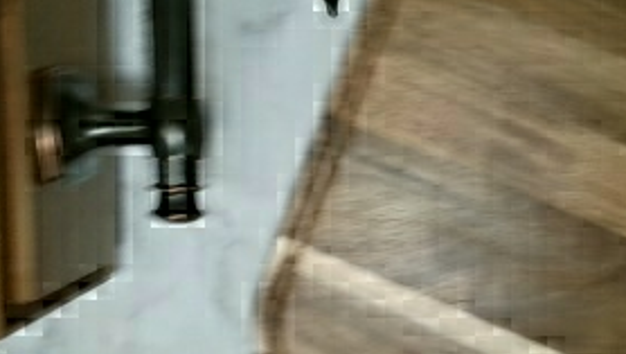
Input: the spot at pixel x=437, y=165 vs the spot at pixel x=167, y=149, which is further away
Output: spot at pixel x=437, y=165
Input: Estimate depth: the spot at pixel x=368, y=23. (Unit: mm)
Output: 363
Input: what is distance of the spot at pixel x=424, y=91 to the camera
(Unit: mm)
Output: 364
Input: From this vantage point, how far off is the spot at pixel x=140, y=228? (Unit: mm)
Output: 401
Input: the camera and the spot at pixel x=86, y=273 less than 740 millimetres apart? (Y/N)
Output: Y
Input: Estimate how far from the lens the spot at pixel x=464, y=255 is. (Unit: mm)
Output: 371
